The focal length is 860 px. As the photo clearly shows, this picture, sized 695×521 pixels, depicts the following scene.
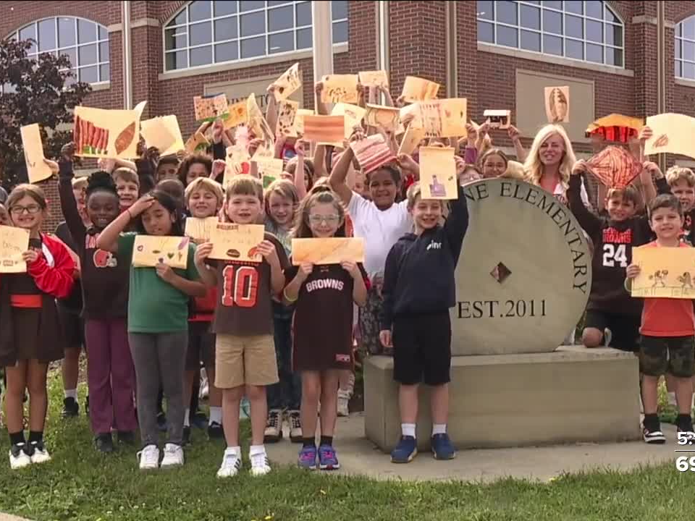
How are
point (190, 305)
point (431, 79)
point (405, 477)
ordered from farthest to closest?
point (431, 79) → point (190, 305) → point (405, 477)

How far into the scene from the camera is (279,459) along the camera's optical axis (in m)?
4.87

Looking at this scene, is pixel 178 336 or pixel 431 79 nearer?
pixel 178 336

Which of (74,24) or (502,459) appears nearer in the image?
(502,459)

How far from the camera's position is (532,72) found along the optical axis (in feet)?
65.7

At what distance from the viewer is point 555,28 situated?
20.7 meters

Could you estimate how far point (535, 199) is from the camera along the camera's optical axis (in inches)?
210

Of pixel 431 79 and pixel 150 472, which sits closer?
pixel 150 472

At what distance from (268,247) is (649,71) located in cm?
2030

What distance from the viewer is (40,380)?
497cm

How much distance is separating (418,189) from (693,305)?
1942 millimetres

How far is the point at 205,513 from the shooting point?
397 cm

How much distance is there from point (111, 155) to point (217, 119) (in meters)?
1.81

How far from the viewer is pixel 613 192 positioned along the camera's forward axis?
5.51 meters

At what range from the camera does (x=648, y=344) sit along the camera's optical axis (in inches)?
198

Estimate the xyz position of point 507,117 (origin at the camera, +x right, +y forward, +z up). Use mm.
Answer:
(1255, 6751, 1124)

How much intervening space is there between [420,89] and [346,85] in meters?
0.63

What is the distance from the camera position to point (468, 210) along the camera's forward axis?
5266mm

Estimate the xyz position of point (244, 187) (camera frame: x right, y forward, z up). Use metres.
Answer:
(-0.55, 4.59, 0.39)

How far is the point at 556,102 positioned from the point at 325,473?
3484 mm

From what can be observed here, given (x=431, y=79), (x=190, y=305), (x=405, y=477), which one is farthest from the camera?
(x=431, y=79)

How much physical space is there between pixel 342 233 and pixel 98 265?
1.47m

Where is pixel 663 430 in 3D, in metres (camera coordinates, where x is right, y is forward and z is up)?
(2.01, 5.43, -1.08)
